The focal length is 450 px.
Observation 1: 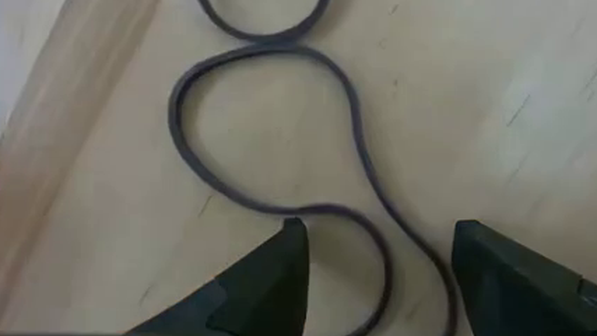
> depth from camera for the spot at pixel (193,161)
0.113 m.
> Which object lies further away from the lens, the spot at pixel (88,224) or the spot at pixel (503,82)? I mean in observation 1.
The spot at pixel (88,224).
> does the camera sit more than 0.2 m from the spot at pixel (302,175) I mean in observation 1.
No.
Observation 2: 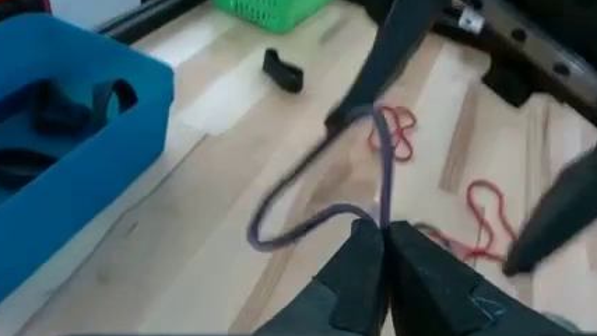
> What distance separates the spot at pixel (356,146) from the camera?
0.391 m.
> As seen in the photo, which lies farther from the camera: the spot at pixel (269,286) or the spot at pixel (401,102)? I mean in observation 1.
The spot at pixel (401,102).
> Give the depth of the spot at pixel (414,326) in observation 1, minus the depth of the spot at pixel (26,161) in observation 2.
-0.201 m.
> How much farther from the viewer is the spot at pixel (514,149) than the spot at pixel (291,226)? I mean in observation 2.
0.100 m.
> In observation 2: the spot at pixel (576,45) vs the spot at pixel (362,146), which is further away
The spot at pixel (362,146).
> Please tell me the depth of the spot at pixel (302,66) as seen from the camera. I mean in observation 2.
0.467 m.
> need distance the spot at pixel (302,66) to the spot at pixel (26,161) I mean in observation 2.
0.260 m.
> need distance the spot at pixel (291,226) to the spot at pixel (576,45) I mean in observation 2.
0.216 m.
